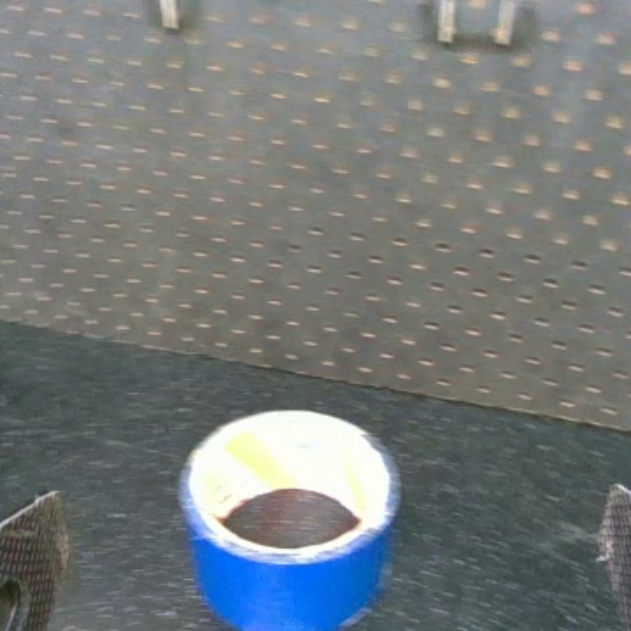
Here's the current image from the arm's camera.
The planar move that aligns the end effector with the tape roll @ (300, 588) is 0.02 m to the left and 0.12 m down.
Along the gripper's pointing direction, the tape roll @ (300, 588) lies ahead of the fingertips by 0.07 m.
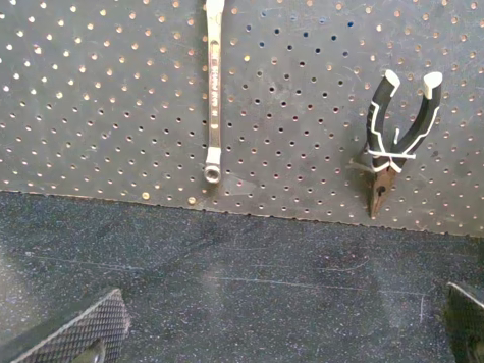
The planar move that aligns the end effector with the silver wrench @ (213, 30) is 0.07 m to the left and 0.07 m up.
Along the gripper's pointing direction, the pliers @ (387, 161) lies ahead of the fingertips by 0.23 m.
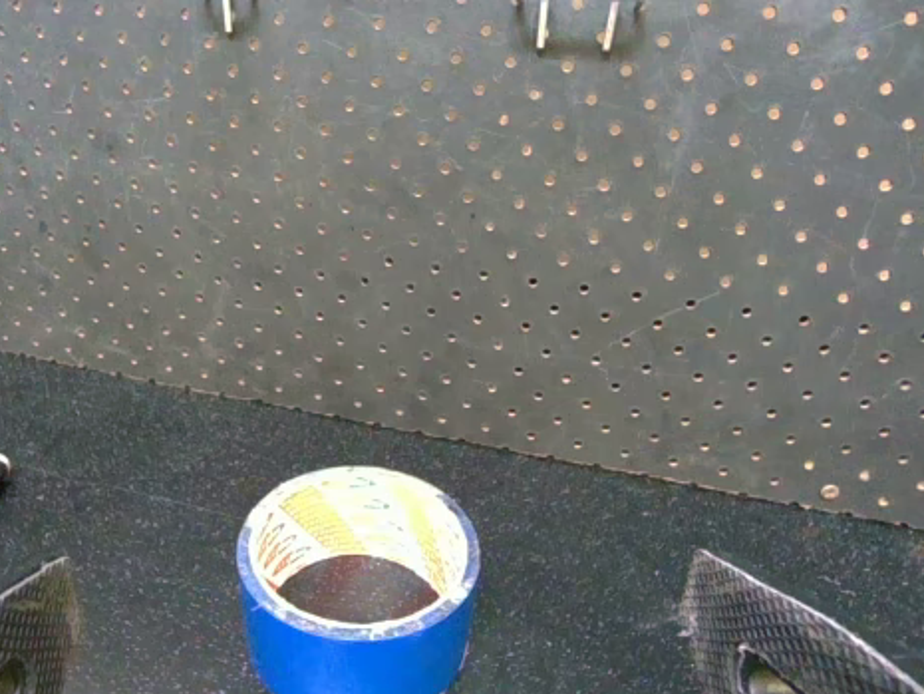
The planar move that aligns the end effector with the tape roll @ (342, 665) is 0.02 m to the left and 0.12 m down.
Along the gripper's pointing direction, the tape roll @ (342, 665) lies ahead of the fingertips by 0.07 m.
